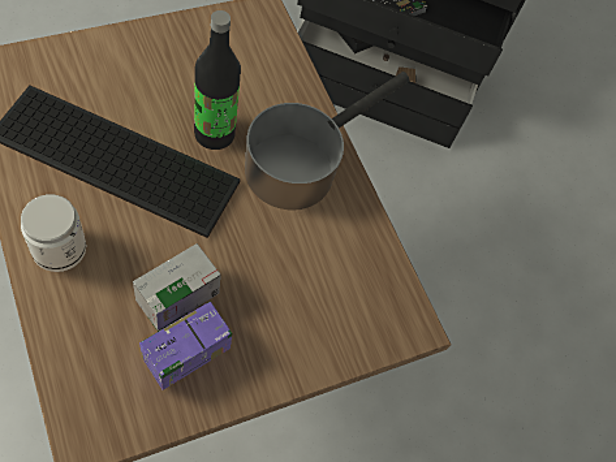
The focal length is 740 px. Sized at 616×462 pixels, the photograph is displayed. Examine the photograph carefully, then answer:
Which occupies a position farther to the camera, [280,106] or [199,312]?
[280,106]

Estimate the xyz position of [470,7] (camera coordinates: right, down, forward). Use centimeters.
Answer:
(52.9, -72.8, 242.8)

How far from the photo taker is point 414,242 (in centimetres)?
243.4

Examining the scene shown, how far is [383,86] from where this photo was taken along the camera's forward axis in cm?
135.0

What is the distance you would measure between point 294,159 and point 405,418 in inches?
42.13

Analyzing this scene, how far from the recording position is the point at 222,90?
1.222 m

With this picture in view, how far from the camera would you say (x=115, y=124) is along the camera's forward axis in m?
1.352

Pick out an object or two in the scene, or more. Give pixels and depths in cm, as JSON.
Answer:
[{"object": "jar", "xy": [54, 233], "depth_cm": 112.6}, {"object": "box", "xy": [177, 286], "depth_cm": 115.2}, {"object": "keyboard", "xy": [116, 160], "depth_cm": 131.3}, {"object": "bottle", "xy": [216, 87], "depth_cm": 121.5}]

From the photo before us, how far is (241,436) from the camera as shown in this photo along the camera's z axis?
2.062 metres

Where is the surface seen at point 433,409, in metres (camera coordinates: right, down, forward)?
(0.366, 0.522, 2.178)

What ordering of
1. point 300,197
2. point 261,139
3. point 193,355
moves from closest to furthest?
1. point 193,355
2. point 300,197
3. point 261,139

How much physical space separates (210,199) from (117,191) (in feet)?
0.527

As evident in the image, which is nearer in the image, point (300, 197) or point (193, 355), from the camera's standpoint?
point (193, 355)

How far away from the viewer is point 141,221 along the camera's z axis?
128.2cm

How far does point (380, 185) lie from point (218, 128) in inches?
50.13

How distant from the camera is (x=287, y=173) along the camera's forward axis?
4.482 feet

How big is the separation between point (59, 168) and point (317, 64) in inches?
53.71

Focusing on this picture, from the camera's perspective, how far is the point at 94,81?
1407 mm
